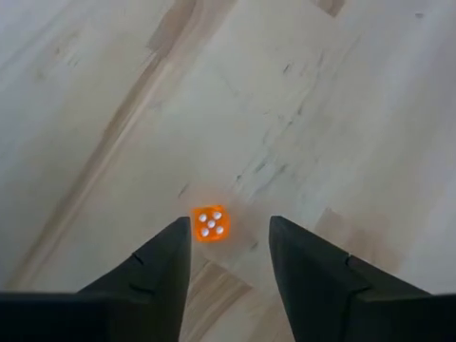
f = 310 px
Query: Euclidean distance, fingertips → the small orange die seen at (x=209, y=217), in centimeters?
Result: I'd put it at 1.9 centimeters.
